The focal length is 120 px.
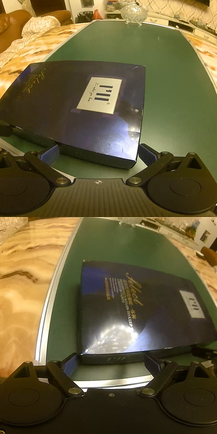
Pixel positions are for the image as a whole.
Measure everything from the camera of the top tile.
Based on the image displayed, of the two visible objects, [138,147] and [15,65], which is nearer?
[138,147]

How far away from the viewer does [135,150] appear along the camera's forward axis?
114 millimetres

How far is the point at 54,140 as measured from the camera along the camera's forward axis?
124mm

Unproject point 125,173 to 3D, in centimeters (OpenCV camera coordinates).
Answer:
(2.5, 9.0, 15.5)

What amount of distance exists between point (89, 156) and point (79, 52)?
1.141ft

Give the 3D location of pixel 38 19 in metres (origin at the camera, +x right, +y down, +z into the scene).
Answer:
(-0.812, -1.094, 1.033)

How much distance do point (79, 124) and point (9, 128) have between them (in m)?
0.111

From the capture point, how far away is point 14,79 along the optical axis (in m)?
0.344

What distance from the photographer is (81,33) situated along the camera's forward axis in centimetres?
50.6

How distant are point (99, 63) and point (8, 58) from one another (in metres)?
1.033

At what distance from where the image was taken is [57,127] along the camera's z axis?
0.434ft

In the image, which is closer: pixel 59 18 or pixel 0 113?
pixel 0 113

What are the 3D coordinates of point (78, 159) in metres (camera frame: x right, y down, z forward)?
(-0.044, 0.075, 0.169)

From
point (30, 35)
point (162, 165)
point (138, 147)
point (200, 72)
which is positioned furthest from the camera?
point (30, 35)

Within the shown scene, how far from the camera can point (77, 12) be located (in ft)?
5.609

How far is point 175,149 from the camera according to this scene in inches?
6.78

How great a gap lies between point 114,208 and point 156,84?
266 mm

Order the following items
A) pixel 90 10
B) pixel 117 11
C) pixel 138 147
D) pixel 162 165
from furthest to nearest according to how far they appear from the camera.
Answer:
pixel 90 10
pixel 117 11
pixel 138 147
pixel 162 165

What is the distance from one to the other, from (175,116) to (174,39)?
1.457 ft

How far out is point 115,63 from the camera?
7.59 inches

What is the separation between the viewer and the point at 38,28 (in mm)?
1027
